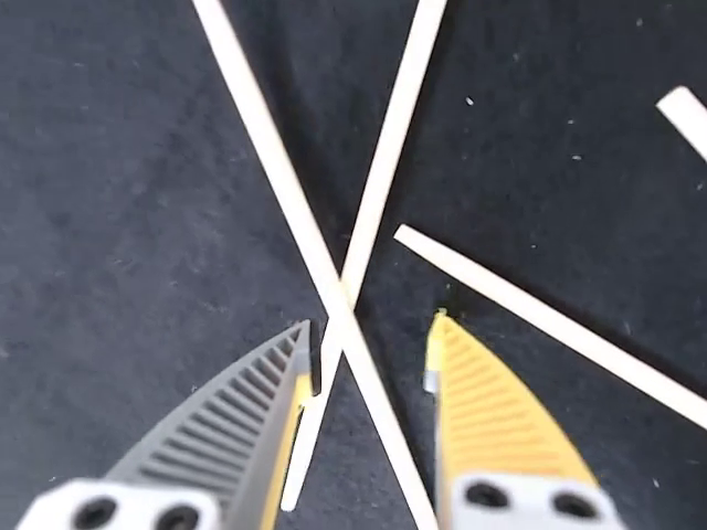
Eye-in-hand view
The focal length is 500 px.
camera range to the surface at (429, 159) (cm)	12.2
distance from the surface at (403, 257) to the surface at (509, 390) (cm)	4.4
camera depth of the surface at (348, 221) (cm)	13.1
